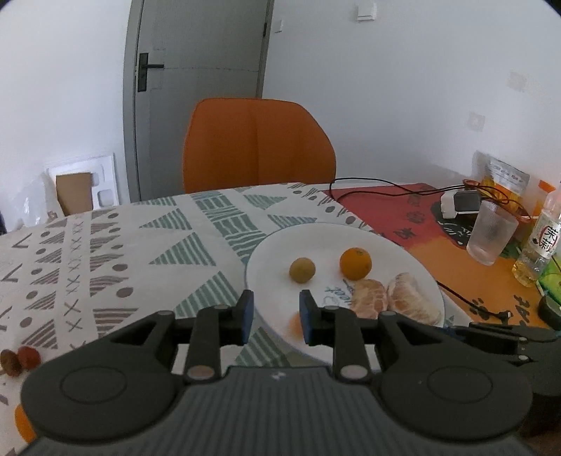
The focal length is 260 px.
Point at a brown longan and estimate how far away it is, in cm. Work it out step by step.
Pixel: (302, 269)
Endpoints: (292, 280), (311, 260)
Apparent size = √((311 − 292)² + (280 − 260)²) = 28 px
True size ≈ 2.9 cm
Depth = focal length × true size ÷ apparent size = 260 × 2.9 ÷ 28 = 26.9 cm
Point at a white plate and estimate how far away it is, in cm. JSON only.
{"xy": [281, 253], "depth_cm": 28.3}
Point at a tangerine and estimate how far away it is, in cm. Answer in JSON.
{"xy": [355, 263], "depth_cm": 27.8}
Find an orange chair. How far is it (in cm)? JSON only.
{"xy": [258, 144], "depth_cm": 73.5}
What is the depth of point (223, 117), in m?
0.64
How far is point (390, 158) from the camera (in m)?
0.88
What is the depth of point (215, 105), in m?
0.63
